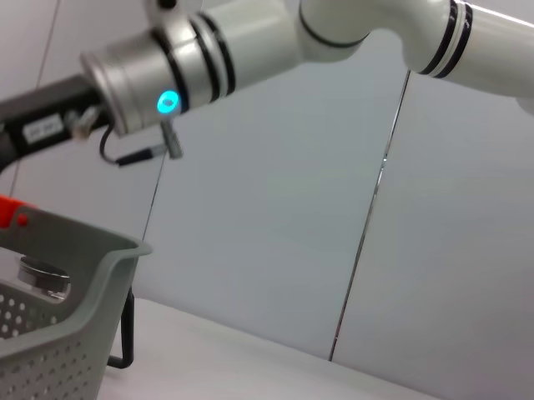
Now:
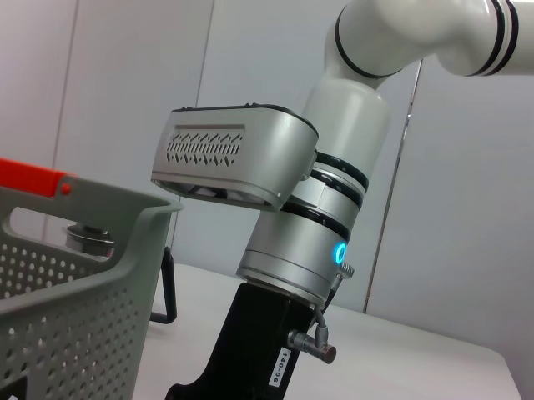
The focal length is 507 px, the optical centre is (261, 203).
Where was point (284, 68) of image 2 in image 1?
[263, 105]
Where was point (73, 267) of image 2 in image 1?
[22, 306]
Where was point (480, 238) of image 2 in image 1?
[449, 289]
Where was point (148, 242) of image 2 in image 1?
[109, 289]
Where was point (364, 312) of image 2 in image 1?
[329, 359]
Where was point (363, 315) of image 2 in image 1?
[329, 363]
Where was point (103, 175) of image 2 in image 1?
[66, 200]
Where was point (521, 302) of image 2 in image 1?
[488, 357]
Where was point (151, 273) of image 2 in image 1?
[110, 324]
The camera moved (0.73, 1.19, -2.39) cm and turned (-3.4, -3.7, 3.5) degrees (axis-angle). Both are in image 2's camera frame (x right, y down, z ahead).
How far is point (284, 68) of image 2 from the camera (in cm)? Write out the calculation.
Match in image 1: (263, 105)
Lens distortion: small
Without the rotation = (263, 105) rotated by (3.4, 3.7, -3.5) degrees = (289, 72)
Disparity in x = 289 - 284 = 5 px, too small to triangulate
Depth ≈ 89.8 cm
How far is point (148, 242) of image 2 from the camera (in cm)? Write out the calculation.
Match in image 1: (109, 289)
Lens distortion: small
Without the rotation = (109, 289) rotated by (3.4, 3.7, -3.5) degrees = (150, 265)
Disparity in y = 265 - 242 = 23 px
Pixels from centre = 265 - 203 = 62 px
Depth = (focal length · move down - pixels from centre · move ahead) / disparity = (507 · 1.19 - 62 · (-2.39)) / 23 = (603.33 - (-148.18)) / 23 = 751.51 / 23 = 32.7 cm
